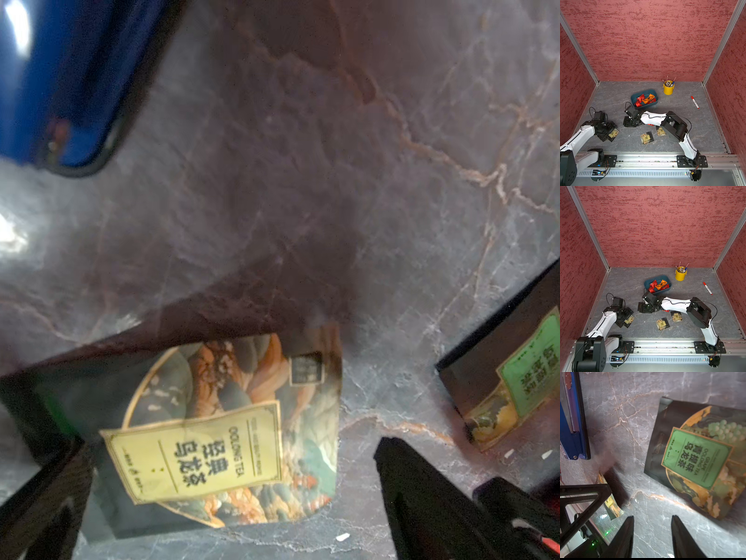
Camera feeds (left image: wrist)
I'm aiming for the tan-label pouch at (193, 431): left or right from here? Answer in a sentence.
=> Relative to the end effector, the tan-label pouch at (193, 431) falls on the left.
